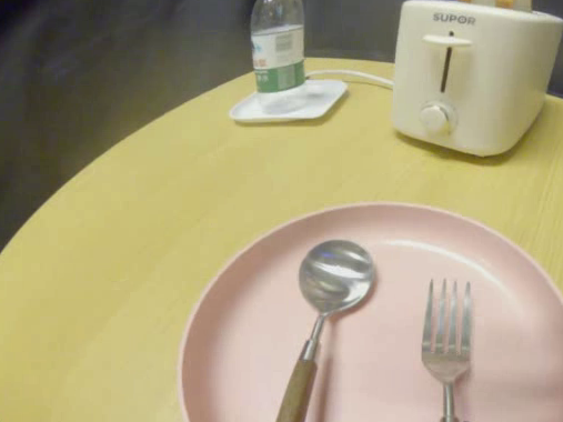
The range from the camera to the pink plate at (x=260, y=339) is 20.0 cm.
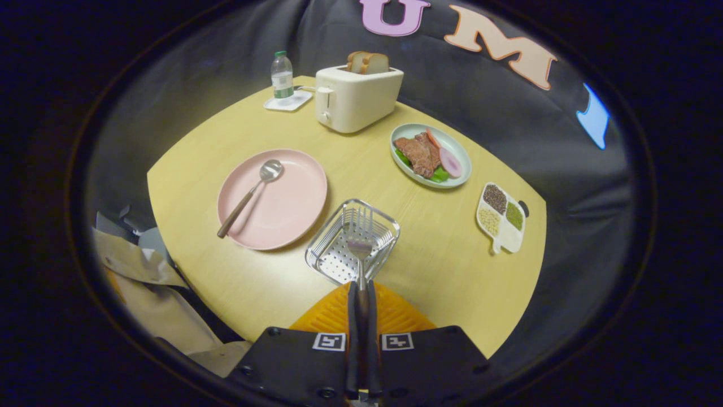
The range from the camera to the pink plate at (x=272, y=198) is 30.5 cm.
